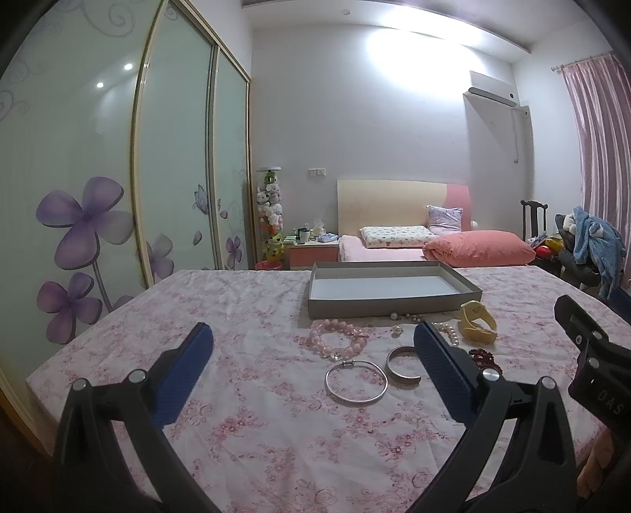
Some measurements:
Query: Which has the larger distance to the camera, point <447, 242> or point <492, 129>?
Result: point <492, 129>
Query: Which of the two, point <125, 318> or point <284, 222>, is further from the camera?
Result: point <284, 222>
Query: Which is further into the scene, point <477, 114> or point <396, 317>?
Result: point <477, 114>
Query: What's the depth to point <454, 238> in m?
Result: 1.35 m
